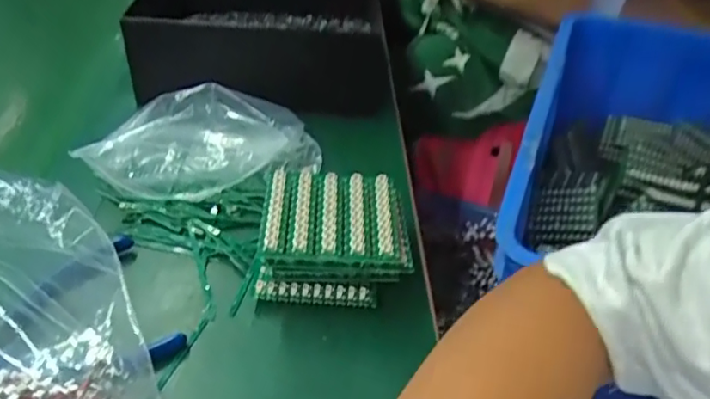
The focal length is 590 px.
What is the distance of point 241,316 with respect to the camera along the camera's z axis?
385mm

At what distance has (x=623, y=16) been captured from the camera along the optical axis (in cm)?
114.5

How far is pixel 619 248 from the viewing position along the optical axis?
289 millimetres

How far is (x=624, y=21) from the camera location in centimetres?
116.5

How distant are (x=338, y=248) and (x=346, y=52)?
0.303 metres

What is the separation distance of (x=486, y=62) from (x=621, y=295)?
0.886m

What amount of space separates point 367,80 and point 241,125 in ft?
0.684

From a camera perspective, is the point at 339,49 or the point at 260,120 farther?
the point at 339,49

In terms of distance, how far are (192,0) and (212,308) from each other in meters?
0.534

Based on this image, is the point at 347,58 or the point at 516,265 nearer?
the point at 516,265

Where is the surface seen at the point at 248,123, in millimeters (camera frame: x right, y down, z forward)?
(-85, -61, 474)

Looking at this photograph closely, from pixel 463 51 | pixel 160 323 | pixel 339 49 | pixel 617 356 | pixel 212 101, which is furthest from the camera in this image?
pixel 463 51

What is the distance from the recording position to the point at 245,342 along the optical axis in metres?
0.375

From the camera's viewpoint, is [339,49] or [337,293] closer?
[337,293]

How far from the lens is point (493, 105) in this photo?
3.909 ft

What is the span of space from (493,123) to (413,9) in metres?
0.345

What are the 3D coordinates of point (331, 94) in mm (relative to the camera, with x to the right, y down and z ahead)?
(-27, -121, 680)

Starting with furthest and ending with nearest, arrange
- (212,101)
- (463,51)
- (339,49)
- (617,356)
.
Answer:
(463,51)
(339,49)
(212,101)
(617,356)

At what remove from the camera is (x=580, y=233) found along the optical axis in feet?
2.336

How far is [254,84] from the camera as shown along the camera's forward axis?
68.0cm

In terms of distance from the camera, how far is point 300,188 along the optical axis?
41.0cm

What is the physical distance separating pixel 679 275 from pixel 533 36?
1.006m

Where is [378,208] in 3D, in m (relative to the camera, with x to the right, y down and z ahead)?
(0.016, 0.006, 0.401)
